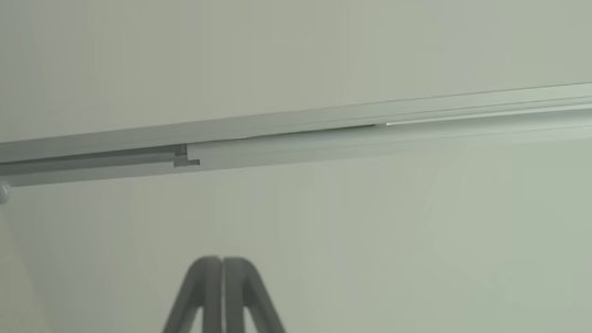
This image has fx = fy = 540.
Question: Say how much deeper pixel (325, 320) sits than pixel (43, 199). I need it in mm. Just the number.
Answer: 137

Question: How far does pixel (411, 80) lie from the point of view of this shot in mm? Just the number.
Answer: 624

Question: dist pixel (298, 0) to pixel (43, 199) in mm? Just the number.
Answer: 389

